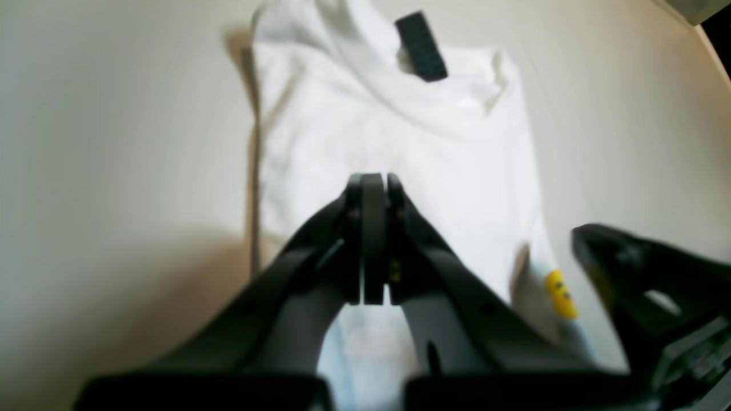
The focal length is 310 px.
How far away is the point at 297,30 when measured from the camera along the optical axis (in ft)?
0.689

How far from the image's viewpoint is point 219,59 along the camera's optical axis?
0.633 ft

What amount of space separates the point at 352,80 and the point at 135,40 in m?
0.132

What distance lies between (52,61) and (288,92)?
119 mm

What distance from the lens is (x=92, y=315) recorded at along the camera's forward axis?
13.1cm

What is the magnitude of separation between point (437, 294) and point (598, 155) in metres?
0.364

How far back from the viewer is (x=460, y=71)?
0.918ft

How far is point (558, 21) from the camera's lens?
0.405 m

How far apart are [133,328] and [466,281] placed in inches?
5.80

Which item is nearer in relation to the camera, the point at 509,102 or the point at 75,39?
the point at 75,39

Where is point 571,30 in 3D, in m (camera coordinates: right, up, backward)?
(0.268, 0.240, -0.412)

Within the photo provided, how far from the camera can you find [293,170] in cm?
18.9

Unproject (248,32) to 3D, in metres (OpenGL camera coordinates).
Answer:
(-0.082, 0.118, -0.207)

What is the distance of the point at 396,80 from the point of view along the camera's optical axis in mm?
235

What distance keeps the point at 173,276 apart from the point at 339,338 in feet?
0.292

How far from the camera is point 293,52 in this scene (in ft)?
0.700

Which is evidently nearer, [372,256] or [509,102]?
[372,256]

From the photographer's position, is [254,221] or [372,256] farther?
[254,221]

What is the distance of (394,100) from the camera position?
23.8 cm

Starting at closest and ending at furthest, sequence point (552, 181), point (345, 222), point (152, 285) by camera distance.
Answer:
point (345, 222)
point (152, 285)
point (552, 181)

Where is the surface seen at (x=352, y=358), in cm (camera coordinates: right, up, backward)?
(-1.0, -8.2, -16.9)

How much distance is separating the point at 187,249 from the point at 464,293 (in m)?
0.141

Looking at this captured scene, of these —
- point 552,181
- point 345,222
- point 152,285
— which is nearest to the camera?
point 345,222
